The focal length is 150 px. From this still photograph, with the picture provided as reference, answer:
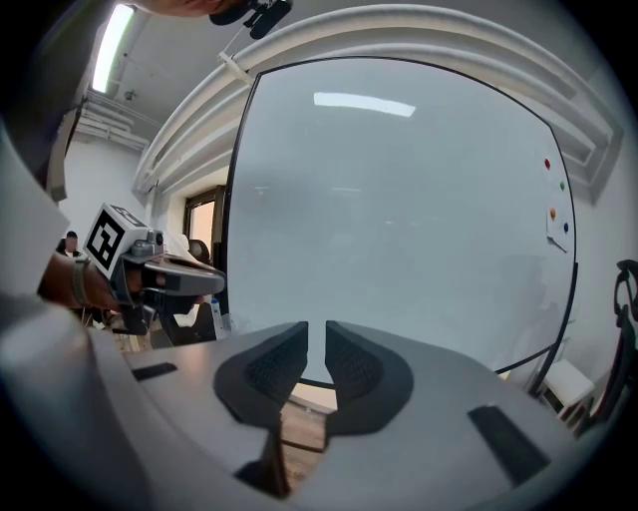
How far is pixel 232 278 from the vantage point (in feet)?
1.057

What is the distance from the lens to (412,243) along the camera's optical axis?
0.248 m

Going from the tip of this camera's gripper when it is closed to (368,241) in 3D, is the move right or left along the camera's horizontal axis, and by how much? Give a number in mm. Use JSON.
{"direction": "right", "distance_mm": 95}

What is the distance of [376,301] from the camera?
0.264 metres

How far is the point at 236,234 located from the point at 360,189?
10.99 inches

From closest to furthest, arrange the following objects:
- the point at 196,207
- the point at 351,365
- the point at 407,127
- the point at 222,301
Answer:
the point at 351,365, the point at 407,127, the point at 222,301, the point at 196,207

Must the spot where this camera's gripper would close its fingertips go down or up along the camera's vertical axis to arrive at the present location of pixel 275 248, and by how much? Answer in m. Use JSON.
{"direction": "up", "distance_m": 0.056}

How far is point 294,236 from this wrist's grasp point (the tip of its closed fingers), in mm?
203

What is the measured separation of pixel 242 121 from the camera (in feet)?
1.024

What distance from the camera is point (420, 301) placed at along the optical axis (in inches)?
9.72

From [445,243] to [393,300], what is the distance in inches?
5.81

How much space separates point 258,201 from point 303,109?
0.817ft

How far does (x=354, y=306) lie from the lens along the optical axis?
0.891ft

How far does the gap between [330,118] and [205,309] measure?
120.5 centimetres

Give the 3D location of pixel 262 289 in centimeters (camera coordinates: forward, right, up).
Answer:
(30.6, -12.2, -8.7)

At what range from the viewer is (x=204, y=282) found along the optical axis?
15.7 cm

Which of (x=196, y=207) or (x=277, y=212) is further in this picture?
(x=196, y=207)

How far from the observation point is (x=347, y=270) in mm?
272

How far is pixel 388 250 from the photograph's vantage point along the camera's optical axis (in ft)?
0.844

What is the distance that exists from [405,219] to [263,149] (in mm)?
338

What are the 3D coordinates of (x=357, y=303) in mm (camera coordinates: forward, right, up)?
(270, 72, -103)

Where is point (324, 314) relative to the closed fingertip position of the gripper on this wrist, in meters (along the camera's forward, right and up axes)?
(0.176, 0.017, -0.076)

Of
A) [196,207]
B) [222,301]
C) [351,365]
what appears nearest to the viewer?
[351,365]

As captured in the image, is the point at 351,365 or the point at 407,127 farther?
the point at 407,127

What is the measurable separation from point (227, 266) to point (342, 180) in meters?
0.318

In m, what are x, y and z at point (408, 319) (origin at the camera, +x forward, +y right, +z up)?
(0.252, 0.172, -0.137)

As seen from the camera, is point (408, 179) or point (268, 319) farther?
point (268, 319)
